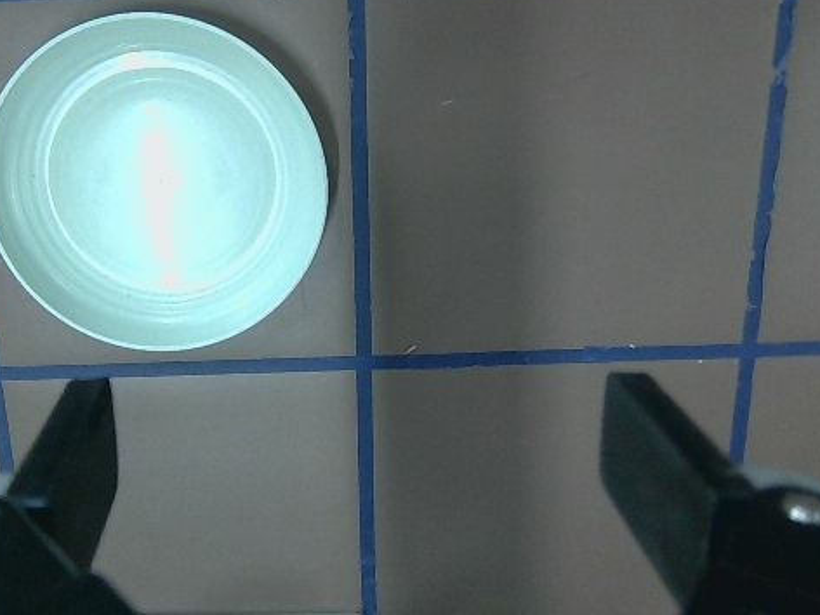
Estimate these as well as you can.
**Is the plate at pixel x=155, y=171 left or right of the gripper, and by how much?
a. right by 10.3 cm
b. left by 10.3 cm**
b

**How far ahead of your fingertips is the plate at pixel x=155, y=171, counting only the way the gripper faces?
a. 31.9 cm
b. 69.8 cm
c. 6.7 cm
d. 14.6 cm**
a

